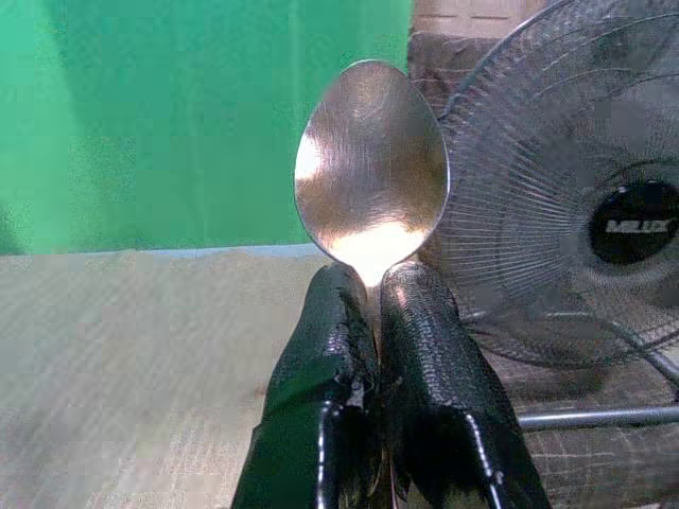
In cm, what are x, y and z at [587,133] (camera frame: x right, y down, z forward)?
(24.6, -11.6, 42.5)

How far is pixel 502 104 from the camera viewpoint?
0.410m

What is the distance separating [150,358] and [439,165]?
238 millimetres

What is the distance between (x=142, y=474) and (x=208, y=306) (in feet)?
0.442

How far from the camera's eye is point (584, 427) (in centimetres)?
54.9

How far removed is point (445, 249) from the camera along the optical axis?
1.586 feet

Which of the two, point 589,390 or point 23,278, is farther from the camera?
point 589,390

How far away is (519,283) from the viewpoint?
1.678ft

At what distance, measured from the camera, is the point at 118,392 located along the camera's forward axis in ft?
0.820

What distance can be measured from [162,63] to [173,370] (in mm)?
227

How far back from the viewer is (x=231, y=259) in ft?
1.261

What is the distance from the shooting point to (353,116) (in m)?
0.115

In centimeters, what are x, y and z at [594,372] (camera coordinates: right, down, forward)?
(35.7, 17.2, 59.8)

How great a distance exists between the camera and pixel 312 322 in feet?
0.240

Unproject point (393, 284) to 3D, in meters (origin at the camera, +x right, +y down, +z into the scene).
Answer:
(0.012, 0.008, 0.093)

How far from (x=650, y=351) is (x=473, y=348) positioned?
2.233ft

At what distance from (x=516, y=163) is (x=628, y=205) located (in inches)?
5.42

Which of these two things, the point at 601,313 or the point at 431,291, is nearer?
the point at 431,291

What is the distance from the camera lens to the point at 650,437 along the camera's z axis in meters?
0.554

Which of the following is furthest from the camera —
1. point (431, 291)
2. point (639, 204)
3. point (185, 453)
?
point (639, 204)

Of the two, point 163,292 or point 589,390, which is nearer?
point 163,292

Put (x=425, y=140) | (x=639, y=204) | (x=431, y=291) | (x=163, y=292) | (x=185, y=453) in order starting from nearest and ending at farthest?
(x=431, y=291), (x=425, y=140), (x=185, y=453), (x=163, y=292), (x=639, y=204)

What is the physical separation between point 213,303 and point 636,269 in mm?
479
